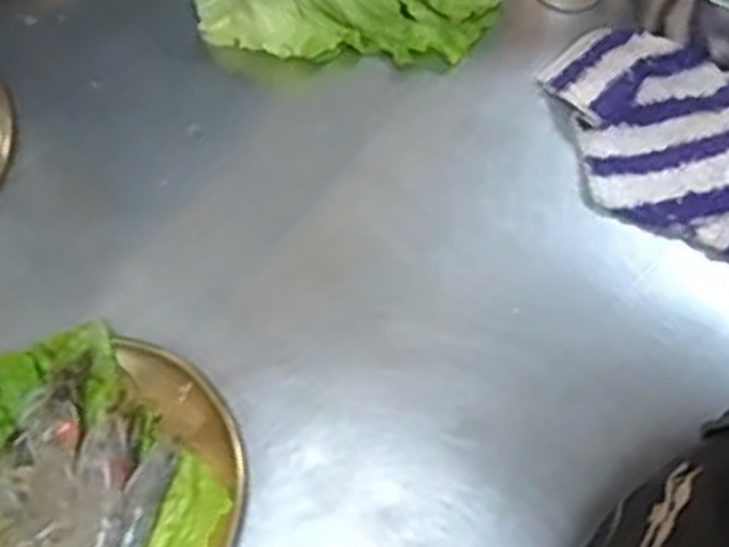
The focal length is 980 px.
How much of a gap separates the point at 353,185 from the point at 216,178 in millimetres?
83

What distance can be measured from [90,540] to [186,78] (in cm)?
27.3

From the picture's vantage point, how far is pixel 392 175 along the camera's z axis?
1.975 ft

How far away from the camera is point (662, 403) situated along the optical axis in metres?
0.541

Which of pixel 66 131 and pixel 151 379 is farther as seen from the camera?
pixel 66 131

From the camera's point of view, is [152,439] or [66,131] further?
[66,131]

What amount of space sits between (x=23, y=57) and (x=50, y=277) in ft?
0.479

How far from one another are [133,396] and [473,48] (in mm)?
287

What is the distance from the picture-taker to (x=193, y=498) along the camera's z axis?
539 millimetres

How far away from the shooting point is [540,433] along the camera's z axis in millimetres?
547

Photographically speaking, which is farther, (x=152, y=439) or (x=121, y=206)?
(x=121, y=206)

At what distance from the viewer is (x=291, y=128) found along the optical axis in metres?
0.613

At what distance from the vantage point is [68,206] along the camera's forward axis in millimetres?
618

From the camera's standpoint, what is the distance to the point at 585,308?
56.3cm

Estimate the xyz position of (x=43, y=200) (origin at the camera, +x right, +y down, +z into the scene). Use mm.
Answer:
(-192, -47, 620)

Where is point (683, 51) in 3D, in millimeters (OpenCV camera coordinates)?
(196, -136, 575)

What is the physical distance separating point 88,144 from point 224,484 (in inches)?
8.97

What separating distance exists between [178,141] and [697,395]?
13.47 inches

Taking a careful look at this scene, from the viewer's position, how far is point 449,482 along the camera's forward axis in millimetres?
548

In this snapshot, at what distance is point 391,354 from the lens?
0.564 m

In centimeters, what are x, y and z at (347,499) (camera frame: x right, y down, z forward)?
(-0.6, 11.7, 54.7)
